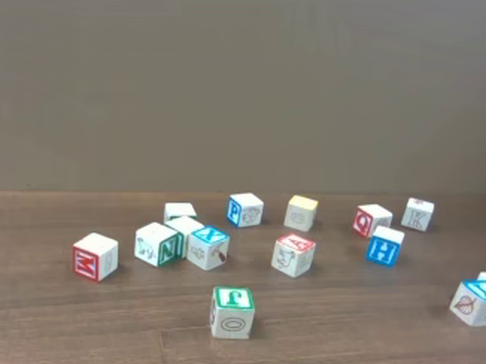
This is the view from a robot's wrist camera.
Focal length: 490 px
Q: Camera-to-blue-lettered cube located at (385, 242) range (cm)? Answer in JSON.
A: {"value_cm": 51.0}
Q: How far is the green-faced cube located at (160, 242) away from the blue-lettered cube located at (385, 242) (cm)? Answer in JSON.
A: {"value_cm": 24.0}
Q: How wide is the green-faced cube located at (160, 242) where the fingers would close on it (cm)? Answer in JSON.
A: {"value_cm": 4.8}
